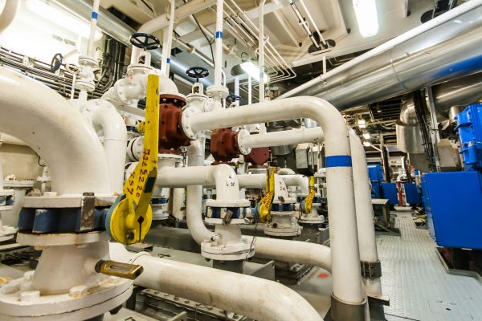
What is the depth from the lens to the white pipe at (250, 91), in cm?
294.6
